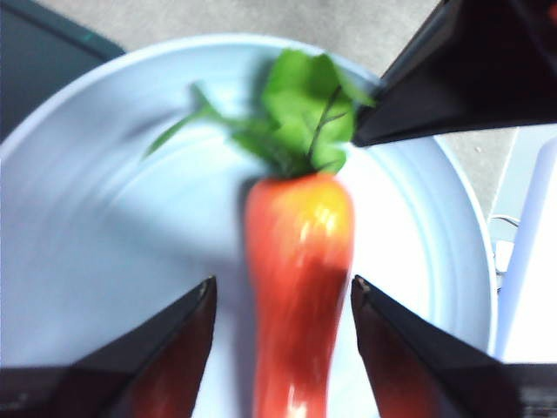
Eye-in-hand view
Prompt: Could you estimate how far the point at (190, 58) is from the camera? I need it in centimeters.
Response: 15.7 cm

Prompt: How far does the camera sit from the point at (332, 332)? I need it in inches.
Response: 3.6 in

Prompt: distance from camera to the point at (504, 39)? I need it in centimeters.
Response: 11.1 cm

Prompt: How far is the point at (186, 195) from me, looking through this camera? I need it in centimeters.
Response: 18.2 cm

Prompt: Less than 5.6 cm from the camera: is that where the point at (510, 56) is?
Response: no

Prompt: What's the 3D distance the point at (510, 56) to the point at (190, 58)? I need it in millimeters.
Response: 112 mm

